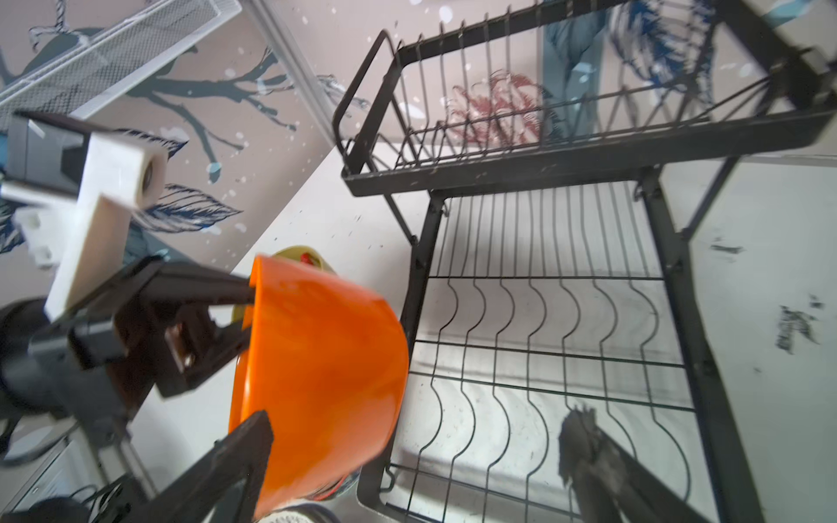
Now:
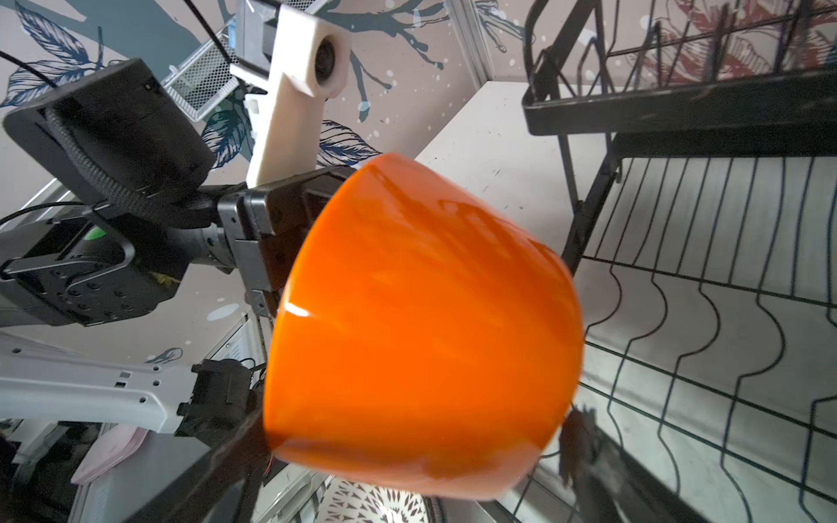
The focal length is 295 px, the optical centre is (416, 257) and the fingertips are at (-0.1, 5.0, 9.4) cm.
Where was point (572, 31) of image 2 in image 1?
[375, 120]
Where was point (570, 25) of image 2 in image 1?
[374, 115]
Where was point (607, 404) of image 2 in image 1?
[460, 385]
